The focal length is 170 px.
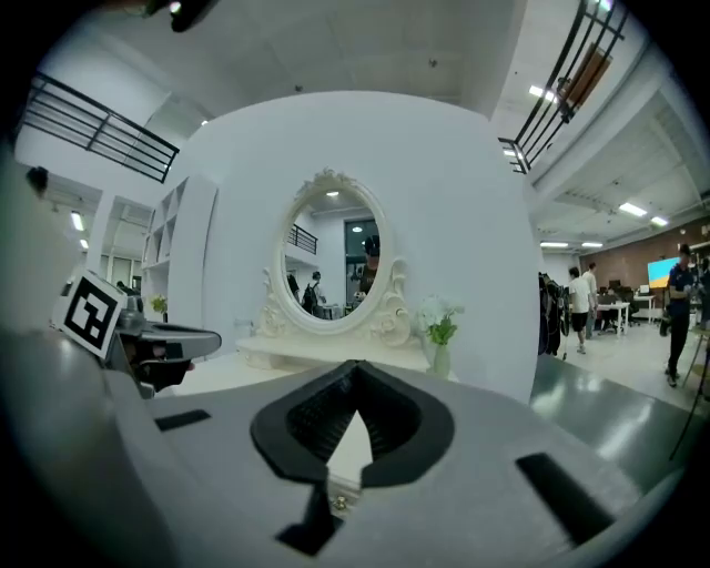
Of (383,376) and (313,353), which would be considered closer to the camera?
(383,376)

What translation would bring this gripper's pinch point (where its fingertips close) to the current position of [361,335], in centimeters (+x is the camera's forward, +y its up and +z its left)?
(49.2, -15.5, -2.0)

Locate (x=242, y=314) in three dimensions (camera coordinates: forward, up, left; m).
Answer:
(0.776, -0.187, 0.613)

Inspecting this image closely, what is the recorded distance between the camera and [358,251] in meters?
0.668

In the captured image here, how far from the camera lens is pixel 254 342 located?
62.0 cm

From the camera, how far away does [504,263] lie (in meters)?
0.520

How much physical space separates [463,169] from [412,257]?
19.02 inches

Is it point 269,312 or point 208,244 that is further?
point 208,244

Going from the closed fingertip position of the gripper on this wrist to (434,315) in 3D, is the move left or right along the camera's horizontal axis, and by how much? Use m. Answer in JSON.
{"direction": "right", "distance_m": 0.224}

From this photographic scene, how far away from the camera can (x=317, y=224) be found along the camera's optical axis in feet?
2.380

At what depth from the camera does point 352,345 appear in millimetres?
598

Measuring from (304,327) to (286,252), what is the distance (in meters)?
0.359

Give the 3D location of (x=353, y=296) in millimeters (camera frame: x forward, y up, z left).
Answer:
(654, -68, 17)

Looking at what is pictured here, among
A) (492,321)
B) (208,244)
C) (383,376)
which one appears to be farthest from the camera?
(208,244)

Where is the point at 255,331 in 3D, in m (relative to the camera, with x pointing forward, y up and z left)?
(0.715, -0.250, 0.493)

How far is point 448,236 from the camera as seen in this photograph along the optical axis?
0.573m

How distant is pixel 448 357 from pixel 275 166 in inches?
48.85

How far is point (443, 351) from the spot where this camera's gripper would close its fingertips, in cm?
49.3

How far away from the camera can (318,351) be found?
0.566 metres

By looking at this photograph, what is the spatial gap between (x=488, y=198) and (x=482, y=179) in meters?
0.097

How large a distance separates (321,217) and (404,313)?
21.31 inches

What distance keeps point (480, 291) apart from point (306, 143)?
112.7cm

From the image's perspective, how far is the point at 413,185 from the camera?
24.32 inches

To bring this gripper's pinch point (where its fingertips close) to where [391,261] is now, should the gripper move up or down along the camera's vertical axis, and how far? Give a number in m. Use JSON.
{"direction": "up", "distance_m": 0.119}

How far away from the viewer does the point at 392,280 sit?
1.910ft

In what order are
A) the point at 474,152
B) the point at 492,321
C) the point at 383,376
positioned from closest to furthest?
the point at 383,376
the point at 492,321
the point at 474,152

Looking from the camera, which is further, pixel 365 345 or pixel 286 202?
pixel 286 202
